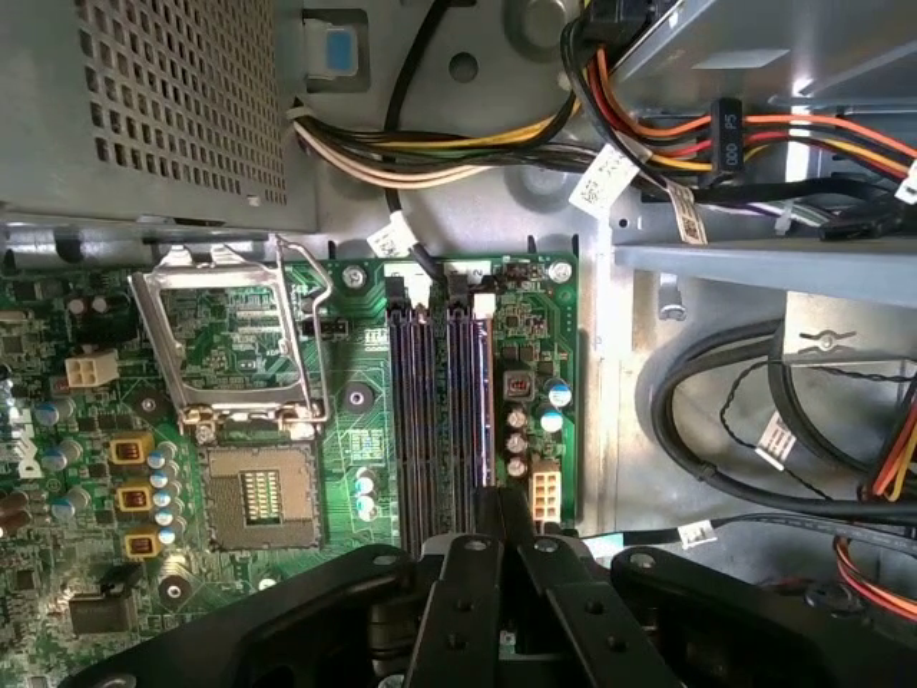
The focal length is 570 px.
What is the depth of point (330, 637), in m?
0.098
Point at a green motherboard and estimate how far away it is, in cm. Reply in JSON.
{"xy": [358, 429], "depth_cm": 20.7}
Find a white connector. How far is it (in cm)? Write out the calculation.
Location: (545, 495)
Opposite edges: (545, 459), (545, 522)
Size in pixels = 522 - 459 = 63 px
Physical size ≈ 2.2 cm
Distance = focal length * physical size / size in pixels = 570 * 2.2 / 63 = 19.9 cm
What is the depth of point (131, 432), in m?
0.201
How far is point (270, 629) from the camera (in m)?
0.088
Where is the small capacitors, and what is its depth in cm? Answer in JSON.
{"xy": [516, 442], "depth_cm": 19.7}
